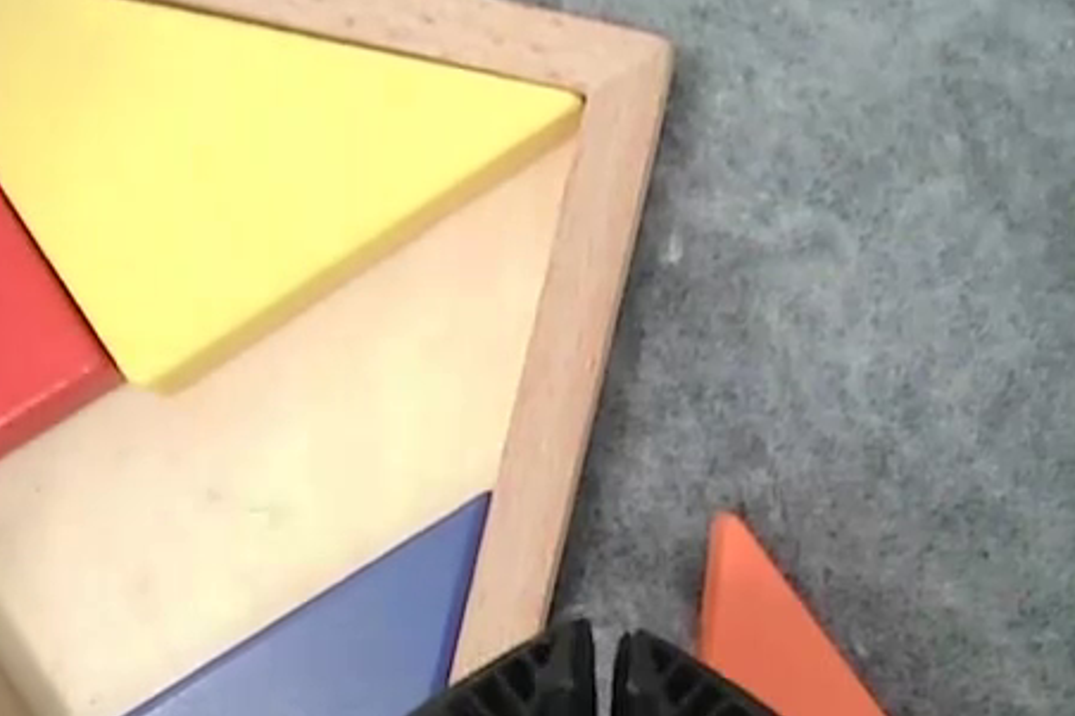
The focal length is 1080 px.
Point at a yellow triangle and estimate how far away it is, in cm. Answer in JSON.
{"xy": [203, 167], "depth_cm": 14.2}
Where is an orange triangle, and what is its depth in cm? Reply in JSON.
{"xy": [762, 641], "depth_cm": 14.0}
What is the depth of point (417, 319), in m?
0.150
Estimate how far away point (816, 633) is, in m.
0.141
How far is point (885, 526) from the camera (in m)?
0.152
